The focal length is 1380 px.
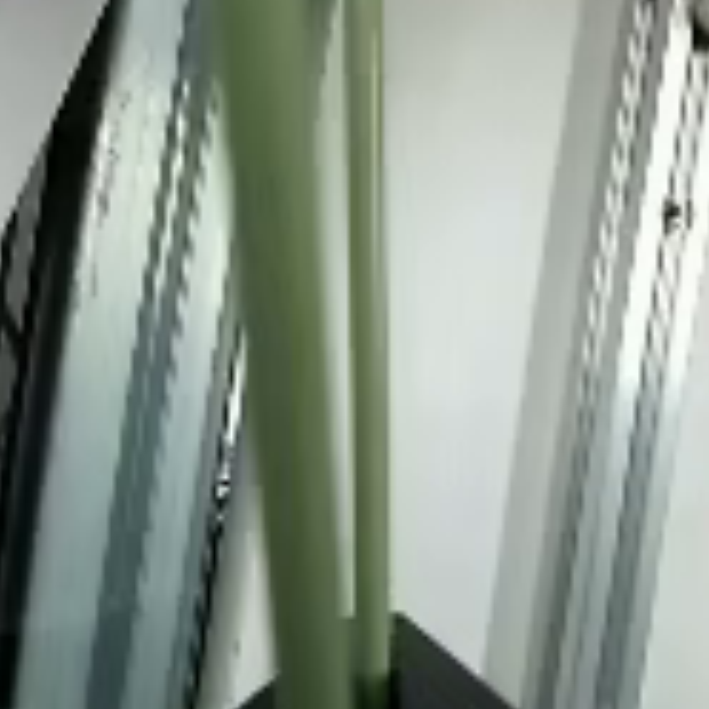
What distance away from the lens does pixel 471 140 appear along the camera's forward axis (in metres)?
0.303

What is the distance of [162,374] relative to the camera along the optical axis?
276mm

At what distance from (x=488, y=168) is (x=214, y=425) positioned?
0.274 ft

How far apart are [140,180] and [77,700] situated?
0.104 m

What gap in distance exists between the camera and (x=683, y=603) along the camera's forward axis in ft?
1.081

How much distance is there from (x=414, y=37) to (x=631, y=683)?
151 mm

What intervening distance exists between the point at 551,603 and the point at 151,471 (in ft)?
0.326

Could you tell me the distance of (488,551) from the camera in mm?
307

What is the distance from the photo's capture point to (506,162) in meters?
0.307

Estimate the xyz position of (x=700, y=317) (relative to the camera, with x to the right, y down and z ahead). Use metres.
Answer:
(0.082, -0.009, 0.329)

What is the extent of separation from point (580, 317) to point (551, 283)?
0.40 inches

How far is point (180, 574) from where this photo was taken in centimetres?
27.8

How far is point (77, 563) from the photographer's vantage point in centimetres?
26.9

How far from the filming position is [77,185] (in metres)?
0.268

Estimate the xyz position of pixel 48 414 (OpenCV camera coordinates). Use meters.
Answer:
(-0.059, 0.012, 0.266)

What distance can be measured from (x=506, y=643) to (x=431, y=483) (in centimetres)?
4.2

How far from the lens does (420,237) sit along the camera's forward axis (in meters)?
0.297

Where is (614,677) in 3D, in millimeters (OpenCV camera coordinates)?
(59, 74, 309)
